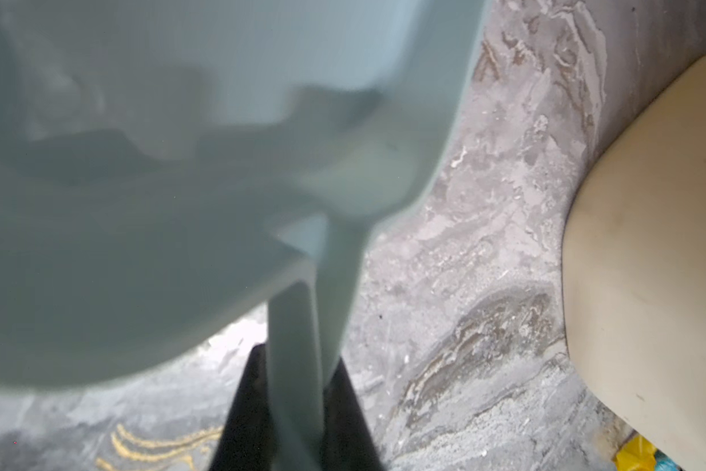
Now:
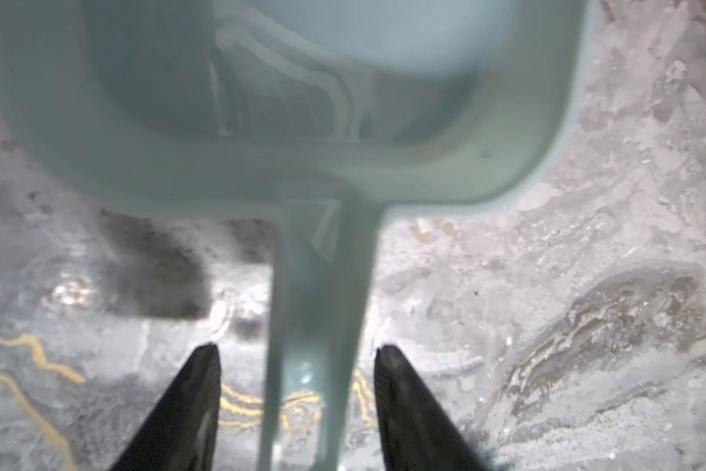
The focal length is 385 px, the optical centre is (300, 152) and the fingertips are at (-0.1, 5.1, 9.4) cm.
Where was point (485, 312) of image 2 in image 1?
[387, 333]
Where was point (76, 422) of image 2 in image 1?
out of view
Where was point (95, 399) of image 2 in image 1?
out of view
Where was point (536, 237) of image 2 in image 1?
[433, 263]
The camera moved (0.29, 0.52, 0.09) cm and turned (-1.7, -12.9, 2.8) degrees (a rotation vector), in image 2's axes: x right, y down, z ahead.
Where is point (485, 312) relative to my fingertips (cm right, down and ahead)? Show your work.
In image 1: (387, 333)
Lens distortion: small, but non-square pixels can throw off triangulation
Estimated depth ≈ 14.0 cm
Right of the camera ≈ 6.7 cm
Down from the camera ≈ 5.4 cm
Offset = (right, down, depth) - fingertips = (6.7, 5.4, 14.0) - (-0.1, 5.1, 9.4) = (6.8, 0.3, 4.6) cm
Is that point where the fingertips would close? no
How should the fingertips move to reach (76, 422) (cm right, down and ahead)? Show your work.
In image 1: out of view, so can't triangulate
Estimated depth ≈ 10.4 cm
Right of the camera ≈ -6.0 cm
Down from the camera ≈ 6.8 cm
Offset = (right, down, depth) - fingertips = (-6.0, 6.8, 10.4) - (-0.1, 5.1, 9.4) = (-5.9, 1.7, 1.0) cm
Is that point where the fingertips would close? no
